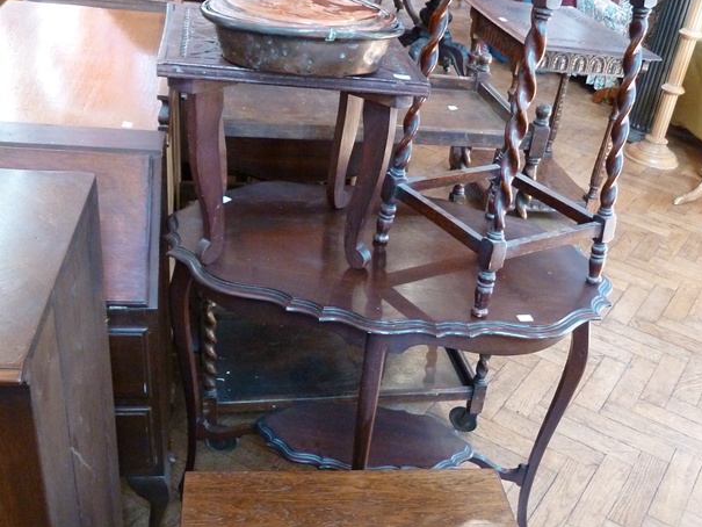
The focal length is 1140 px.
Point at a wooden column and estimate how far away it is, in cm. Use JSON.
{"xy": [674, 88], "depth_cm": 478.6}
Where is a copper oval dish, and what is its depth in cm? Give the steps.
Pixel: (301, 31)
Edge pixels: (203, 13), (396, 36)
Apparent size = √((396 - 203)² + (36 - 13)²) = 194 px
True size ≈ 31.0 cm
Distance = focal length × true size / apparent size = 1140 × 31.0 / 194 = 182.2 cm
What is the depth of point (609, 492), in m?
2.776
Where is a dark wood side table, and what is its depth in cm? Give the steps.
Pixel: (374, 319)
Edge pixels: (172, 281), (583, 365)
Apparent size = √((583 - 172)² + (365 - 281)²) = 419 px
True size ≈ 79.9 cm
Distance = focal length × true size / apparent size = 1140 × 79.9 / 419 = 217.4 cm
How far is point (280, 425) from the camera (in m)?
2.488
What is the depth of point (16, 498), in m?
1.568
